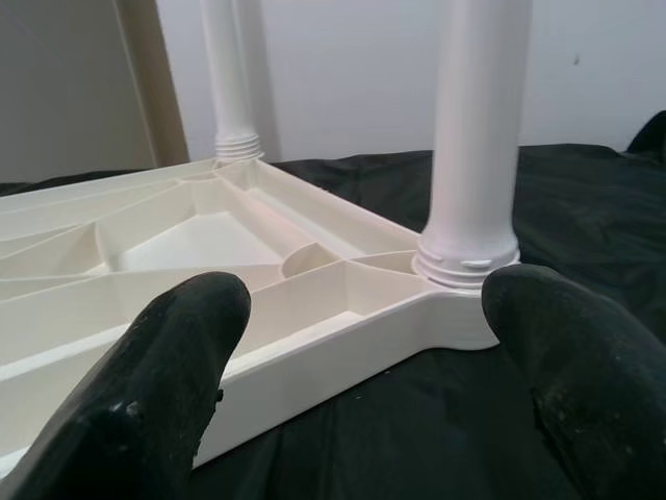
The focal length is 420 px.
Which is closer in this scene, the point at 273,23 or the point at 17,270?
the point at 17,270

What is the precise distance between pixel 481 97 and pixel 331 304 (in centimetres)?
12.7

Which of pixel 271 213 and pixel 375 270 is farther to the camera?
pixel 271 213

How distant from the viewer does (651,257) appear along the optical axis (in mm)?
277

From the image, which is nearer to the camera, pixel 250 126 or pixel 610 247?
pixel 610 247

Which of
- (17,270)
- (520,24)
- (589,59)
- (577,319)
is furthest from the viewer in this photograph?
(589,59)

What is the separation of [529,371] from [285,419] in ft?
0.400

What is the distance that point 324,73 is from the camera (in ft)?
1.682

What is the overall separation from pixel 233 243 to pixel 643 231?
0.314 m

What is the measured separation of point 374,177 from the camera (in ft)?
1.516

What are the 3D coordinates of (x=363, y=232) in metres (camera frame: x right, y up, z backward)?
(0.024, 0.009, -0.300)

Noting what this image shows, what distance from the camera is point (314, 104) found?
527mm

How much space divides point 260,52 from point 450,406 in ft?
1.568

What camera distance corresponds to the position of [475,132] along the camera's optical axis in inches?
7.22

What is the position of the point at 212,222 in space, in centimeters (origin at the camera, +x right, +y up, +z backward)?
(-10.6, 2.1, -37.9)

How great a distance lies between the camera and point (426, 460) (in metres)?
0.154

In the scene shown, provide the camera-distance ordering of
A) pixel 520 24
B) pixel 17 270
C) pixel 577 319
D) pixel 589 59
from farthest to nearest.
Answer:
pixel 589 59 → pixel 17 270 → pixel 520 24 → pixel 577 319

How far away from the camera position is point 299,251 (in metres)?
0.260

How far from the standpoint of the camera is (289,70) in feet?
1.701

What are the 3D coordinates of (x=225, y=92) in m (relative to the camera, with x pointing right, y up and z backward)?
(-0.112, 0.163, -0.447)

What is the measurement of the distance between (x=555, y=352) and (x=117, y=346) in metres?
0.075

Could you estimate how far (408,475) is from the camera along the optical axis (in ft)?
0.487

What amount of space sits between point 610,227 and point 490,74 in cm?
21.5
